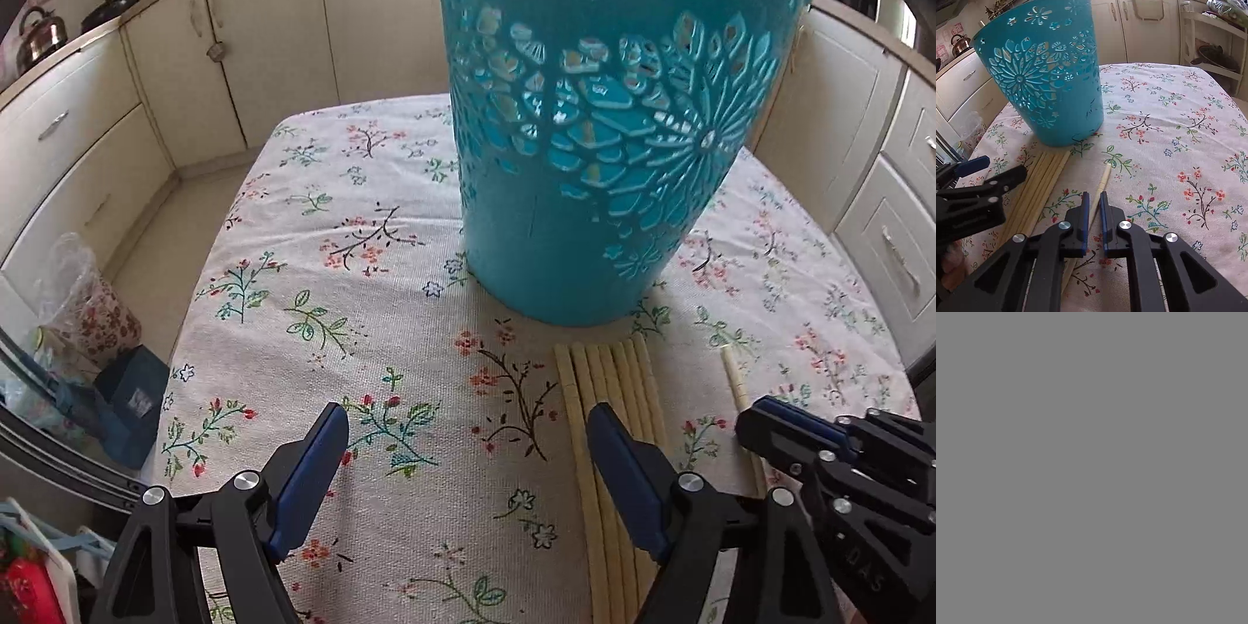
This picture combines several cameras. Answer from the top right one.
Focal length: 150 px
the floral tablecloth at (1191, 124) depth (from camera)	157mm
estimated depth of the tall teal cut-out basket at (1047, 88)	113mm
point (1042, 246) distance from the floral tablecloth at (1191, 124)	200mm
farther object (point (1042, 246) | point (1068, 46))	Point (1068, 46)
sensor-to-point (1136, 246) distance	61mm
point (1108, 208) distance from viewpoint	100mm
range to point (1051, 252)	57mm
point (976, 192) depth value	83mm
